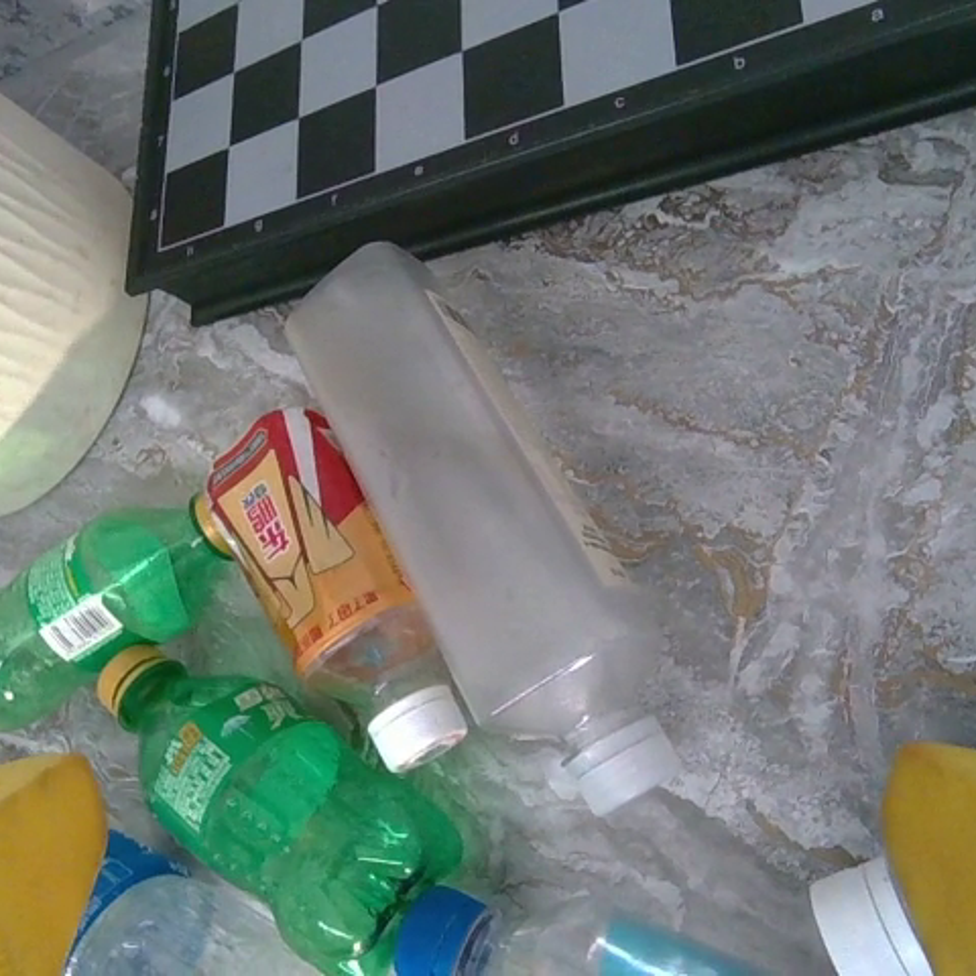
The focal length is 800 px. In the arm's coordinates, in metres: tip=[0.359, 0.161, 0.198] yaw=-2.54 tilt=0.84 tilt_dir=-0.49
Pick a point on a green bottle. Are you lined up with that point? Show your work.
Green bottle: pixel (251, 781)
Spot straight below the gripper: (758, 740)
Offset right in the image ≈ -0.152 m
Offset up in the image ≈ -0.011 m
Image right, in the arm's axes = (cos(yaw), sin(yaw)) = (cos(-2.54), sin(-2.54)) = (-0.824, -0.566)
Image up, in the arm's axes = (-sin(yaw), cos(yaw)) = (0.566, -0.824)
Move = offset right × image right + offset up × image up = -0.152 × (-0.824, -0.566) + (-0.011) × (0.566, -0.824) = (0.119, 0.095) m
New position = tip + move = (0.359, 0.161) + (0.119, 0.095) = (0.478, 0.256) m
Distance to move = √(0.119² + 0.095²) = 0.152 m
Lined up (within 0.02 m)? 0.152 ≥ 0.02, so no
